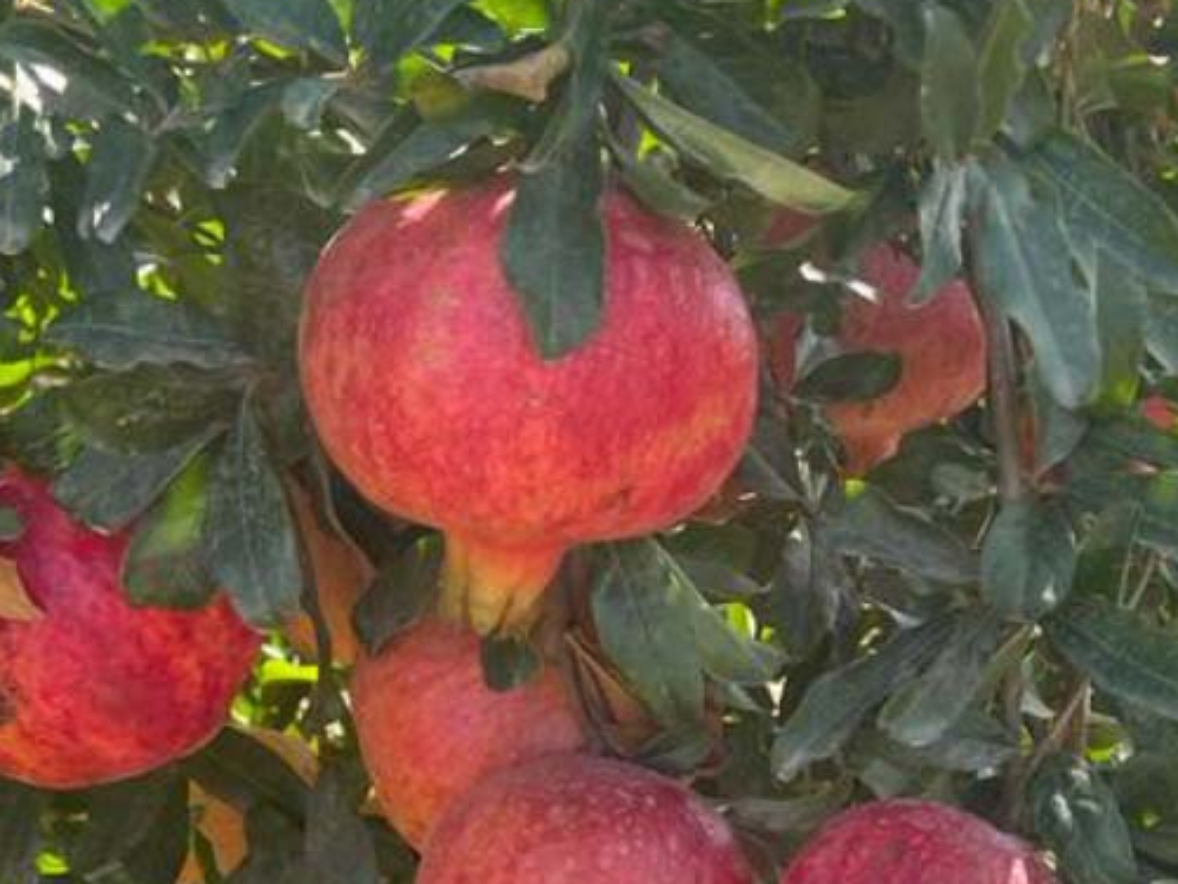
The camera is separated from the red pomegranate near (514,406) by 84.4 centimeters.
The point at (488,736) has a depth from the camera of 98.1 centimeters.
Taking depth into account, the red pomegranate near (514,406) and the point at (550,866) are 12.3 centimeters apart.
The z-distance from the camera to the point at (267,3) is 88.9 centimeters.
